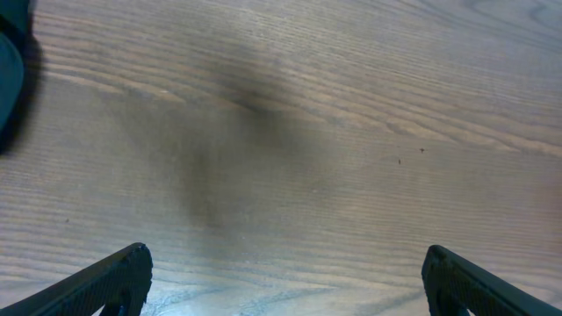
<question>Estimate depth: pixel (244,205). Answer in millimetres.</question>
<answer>291 millimetres.</answer>
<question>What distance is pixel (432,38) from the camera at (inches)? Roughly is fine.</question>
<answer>16 inches.</answer>
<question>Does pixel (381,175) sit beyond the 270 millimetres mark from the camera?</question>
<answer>Yes.</answer>
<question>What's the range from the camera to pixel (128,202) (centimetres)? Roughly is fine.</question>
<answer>27 centimetres.</answer>
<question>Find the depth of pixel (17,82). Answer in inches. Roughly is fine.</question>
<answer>10 inches.</answer>
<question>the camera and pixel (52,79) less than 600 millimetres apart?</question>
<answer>Yes.</answer>
